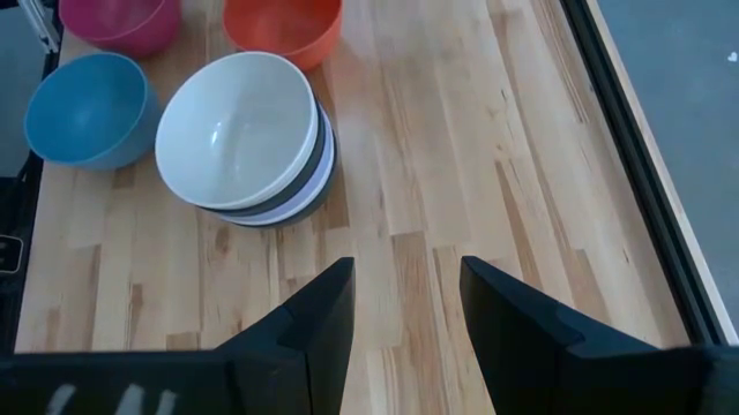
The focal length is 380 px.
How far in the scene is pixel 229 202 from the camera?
33.1 centimetres

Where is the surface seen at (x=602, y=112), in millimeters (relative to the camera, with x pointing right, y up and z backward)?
(274, 116, -451)

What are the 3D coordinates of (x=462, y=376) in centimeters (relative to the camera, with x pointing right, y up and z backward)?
(8.8, -17.2, -38.1)

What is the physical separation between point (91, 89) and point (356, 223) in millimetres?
390

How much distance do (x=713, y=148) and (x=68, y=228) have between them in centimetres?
179.4

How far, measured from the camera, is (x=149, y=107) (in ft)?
1.439

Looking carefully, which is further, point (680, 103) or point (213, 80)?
point (680, 103)

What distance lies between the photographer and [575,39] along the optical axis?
1.587ft

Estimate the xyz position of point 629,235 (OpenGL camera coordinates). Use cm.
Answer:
(27.6, -3.0, -40.5)

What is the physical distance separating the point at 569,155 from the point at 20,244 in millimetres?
673

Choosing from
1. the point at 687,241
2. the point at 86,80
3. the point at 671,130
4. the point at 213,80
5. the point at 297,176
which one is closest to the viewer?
the point at 297,176

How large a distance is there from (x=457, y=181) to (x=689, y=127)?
138.6cm

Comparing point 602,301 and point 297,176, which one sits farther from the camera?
point 602,301

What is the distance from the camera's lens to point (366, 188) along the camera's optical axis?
451mm

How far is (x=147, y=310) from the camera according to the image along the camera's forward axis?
43.1 centimetres

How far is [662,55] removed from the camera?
1432 mm

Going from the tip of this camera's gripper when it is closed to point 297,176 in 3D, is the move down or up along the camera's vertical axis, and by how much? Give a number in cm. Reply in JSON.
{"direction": "up", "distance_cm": 4.5}

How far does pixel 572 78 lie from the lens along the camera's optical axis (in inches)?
18.44

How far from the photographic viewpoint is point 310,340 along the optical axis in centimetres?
6.1

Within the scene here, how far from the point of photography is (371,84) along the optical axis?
494 millimetres

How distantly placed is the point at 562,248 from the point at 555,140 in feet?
0.432

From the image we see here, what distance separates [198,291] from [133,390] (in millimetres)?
444

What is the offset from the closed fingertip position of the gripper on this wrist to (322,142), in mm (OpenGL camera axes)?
(-59, 78, -232)

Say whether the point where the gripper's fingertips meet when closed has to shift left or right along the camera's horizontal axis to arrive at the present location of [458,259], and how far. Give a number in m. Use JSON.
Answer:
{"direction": "right", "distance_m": 0.081}

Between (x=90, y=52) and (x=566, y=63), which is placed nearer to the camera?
(x=566, y=63)

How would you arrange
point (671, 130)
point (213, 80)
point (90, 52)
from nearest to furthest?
point (213, 80), point (90, 52), point (671, 130)

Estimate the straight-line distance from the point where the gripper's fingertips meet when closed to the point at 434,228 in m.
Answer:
0.325
